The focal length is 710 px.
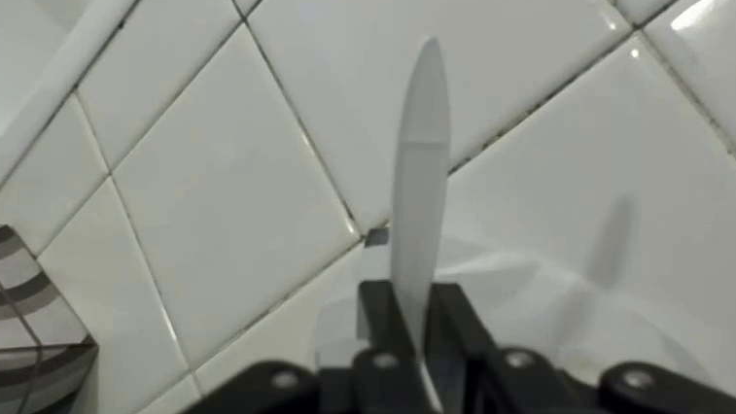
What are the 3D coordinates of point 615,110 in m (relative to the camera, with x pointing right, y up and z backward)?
(0.073, 0.029, -0.225)

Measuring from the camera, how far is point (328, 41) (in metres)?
0.285

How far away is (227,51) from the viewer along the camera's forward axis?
12.39 inches

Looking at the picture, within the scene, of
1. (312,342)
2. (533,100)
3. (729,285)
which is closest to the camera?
(729,285)

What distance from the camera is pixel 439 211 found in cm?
17.0

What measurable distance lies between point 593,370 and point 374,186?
9.9 centimetres

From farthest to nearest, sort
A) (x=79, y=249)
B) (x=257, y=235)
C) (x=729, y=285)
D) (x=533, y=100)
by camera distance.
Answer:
1. (x=79, y=249)
2. (x=257, y=235)
3. (x=533, y=100)
4. (x=729, y=285)

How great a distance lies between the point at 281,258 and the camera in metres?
0.294

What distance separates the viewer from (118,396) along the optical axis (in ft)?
1.140

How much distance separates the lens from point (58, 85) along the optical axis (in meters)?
0.385

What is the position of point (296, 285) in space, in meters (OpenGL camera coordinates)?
(-0.030, -0.032, -0.288)

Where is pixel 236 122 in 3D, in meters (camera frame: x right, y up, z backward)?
(-0.058, 0.037, -0.310)

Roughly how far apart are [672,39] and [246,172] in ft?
0.551

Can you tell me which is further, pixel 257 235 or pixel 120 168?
pixel 120 168

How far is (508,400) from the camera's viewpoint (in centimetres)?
11.6

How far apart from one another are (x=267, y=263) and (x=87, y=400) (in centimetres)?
14.7

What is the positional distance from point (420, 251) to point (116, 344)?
235mm

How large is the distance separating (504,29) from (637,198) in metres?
0.070

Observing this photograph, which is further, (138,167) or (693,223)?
(138,167)

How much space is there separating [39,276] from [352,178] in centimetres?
21.0

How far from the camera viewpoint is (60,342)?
342 millimetres

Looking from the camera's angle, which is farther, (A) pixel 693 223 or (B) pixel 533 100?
(B) pixel 533 100

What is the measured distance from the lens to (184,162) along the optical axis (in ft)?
1.077
